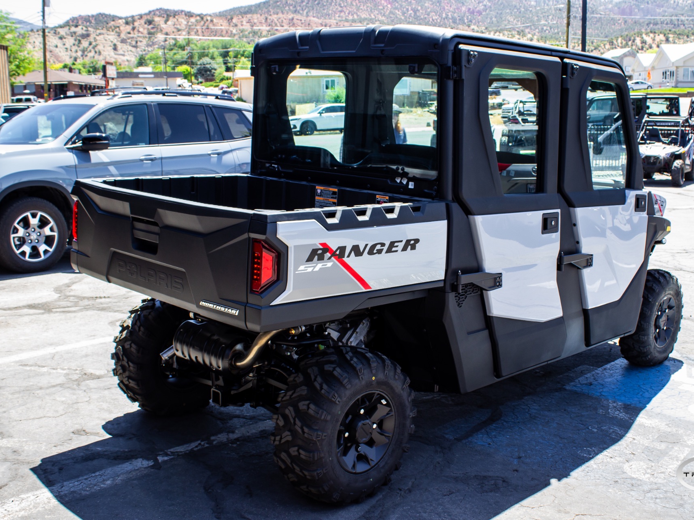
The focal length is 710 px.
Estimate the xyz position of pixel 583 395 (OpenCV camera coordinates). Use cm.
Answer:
(166, 96, 499)

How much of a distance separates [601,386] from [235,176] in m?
3.02

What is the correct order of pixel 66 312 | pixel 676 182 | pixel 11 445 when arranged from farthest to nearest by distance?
pixel 676 182 > pixel 66 312 > pixel 11 445

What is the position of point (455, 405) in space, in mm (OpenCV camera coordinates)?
(724, 975, 4766)

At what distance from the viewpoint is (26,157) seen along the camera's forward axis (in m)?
8.15

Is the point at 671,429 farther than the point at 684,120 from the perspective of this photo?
No

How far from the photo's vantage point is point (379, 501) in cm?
350

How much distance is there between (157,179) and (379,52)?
163 centimetres

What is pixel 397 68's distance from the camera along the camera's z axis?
12.9 feet

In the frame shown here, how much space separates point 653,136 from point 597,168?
52.0ft

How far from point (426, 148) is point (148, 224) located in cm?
149

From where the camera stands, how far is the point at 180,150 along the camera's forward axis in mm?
9112

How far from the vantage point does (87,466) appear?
151 inches

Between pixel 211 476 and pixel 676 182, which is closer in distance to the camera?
pixel 211 476

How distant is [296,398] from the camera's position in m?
3.29

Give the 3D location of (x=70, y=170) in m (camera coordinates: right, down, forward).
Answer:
(-3.21, -1.04, 8.38)

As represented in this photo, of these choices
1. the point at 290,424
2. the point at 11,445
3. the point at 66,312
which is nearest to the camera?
the point at 290,424

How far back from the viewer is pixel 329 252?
122 inches

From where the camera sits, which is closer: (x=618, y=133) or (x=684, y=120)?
(x=618, y=133)

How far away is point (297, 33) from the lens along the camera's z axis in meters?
4.31

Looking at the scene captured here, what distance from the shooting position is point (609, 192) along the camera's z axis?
15.0ft

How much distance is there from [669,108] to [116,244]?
19.6 m

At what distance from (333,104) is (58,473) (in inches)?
101
